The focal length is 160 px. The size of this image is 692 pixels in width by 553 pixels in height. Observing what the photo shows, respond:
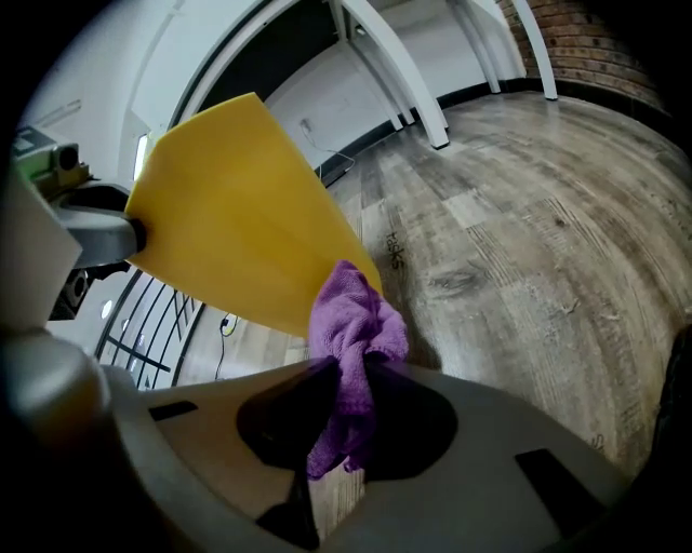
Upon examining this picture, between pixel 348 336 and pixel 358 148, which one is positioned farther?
pixel 358 148

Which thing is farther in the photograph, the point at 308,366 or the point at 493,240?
the point at 493,240

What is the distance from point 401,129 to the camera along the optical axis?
859mm

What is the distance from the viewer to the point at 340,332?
0.369ft

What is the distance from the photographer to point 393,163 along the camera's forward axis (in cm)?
57.4

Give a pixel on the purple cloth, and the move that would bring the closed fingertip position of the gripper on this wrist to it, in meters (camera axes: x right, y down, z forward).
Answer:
[349,323], offset (0.006, -0.020, 0.008)

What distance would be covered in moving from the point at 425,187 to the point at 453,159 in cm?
15.6

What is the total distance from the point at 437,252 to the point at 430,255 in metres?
0.012

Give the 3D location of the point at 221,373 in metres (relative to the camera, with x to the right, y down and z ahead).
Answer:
(-0.507, 0.375, 0.484)

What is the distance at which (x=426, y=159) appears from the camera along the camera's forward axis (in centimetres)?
44.6

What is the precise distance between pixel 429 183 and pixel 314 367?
0.467 metres

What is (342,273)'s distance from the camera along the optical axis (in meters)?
0.138

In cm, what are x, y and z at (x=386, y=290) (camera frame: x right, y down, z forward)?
(6.1, 2.1, 27.2)

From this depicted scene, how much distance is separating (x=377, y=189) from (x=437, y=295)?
17.11 inches

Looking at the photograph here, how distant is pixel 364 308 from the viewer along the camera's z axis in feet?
0.405

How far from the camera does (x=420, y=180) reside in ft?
1.296

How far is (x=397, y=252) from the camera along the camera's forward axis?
0.304 meters

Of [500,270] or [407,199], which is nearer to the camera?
[500,270]
